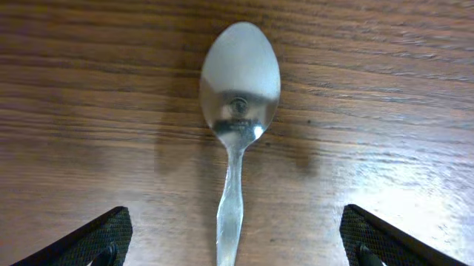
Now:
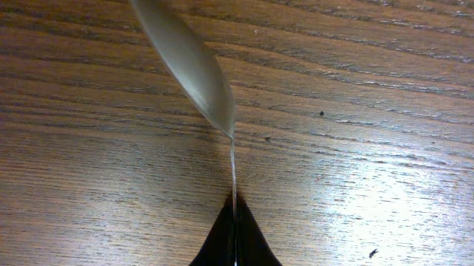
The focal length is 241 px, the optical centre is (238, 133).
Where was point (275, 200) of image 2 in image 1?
[277, 195]
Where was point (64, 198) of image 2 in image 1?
[105, 199]
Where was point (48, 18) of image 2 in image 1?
[103, 61]
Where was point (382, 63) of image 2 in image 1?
[352, 81]
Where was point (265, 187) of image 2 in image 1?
[268, 184]
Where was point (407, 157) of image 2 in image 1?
[383, 154]
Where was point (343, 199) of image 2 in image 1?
[334, 193]
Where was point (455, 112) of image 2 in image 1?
[416, 116]
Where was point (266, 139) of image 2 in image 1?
[267, 144]
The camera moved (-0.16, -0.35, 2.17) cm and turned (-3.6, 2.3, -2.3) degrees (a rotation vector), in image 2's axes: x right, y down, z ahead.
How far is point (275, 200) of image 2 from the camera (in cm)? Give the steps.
Same point in image 1: (277, 195)
Lens distortion: small
With the camera's turn undone = (277, 195) rotated by (3.6, -2.3, 2.3) degrees = (264, 180)
Shift in y = 180 − 200 = -20 px
Pixels from centre = 180 − 133 = 47 px
Depth = (focal length × move down − pixels from centre × move ahead) ÷ shift = (241 × (-0.35) − 47 × 2.17) ÷ (-20) = (-84.35 − 101.99) ÷ (-20) = -186.34 ÷ (-20) = 9.3 cm
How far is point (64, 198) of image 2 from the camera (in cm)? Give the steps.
Same point in image 1: (105, 199)
Lens distortion: small
With the camera's turn undone = (105, 199) rotated by (3.6, -2.3, 2.3) degrees = (92, 179)
Shift in x = 92 − 64 = 28 px
Pixels from centre = 92 − 238 = -146 px
Depth = (focal length × move right − pixels from centre × move ahead) ÷ shift = (241 × (-0.16) − (-146) × 2.17) ÷ 28 = (-38.56 − (-316.82)) ÷ 28 = 278.26 ÷ 28 = 9.9 cm
